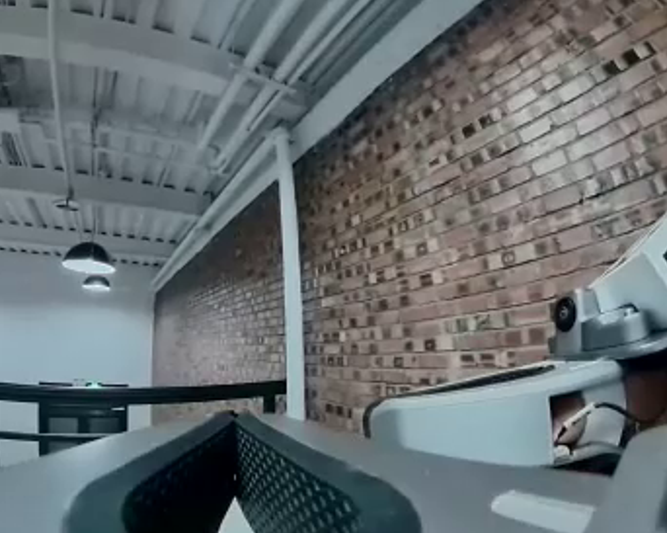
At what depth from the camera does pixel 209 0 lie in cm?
128.2

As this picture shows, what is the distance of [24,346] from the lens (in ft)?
11.116

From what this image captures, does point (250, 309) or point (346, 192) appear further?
point (250, 309)

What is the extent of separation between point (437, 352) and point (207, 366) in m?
2.513

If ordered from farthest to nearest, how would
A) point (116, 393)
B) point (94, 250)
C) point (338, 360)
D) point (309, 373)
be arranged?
point (94, 250) > point (309, 373) > point (338, 360) > point (116, 393)

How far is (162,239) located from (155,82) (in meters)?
3.542

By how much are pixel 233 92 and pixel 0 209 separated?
418.4 centimetres

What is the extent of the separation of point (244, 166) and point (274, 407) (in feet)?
5.809

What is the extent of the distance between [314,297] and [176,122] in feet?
6.172

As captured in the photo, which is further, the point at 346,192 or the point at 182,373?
the point at 182,373

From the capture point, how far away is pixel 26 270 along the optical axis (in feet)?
12.017

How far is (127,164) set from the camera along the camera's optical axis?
97.80 inches

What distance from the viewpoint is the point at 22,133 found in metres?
1.564

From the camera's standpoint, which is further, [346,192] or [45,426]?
[45,426]

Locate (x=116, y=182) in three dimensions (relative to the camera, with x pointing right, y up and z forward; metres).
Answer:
(-2.349, 0.984, 2.602)

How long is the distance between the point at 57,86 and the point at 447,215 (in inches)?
83.50

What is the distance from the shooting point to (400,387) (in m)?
1.219

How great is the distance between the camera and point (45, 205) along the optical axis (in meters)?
2.739

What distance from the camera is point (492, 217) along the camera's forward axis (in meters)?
1.034

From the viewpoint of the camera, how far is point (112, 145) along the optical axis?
2.124 metres

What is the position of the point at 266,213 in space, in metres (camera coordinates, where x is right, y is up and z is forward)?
(-0.510, 0.417, 2.247)

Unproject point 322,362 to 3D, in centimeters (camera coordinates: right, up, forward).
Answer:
(-4.3, -51.8, 158.6)

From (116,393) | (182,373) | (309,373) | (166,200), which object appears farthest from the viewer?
(182,373)
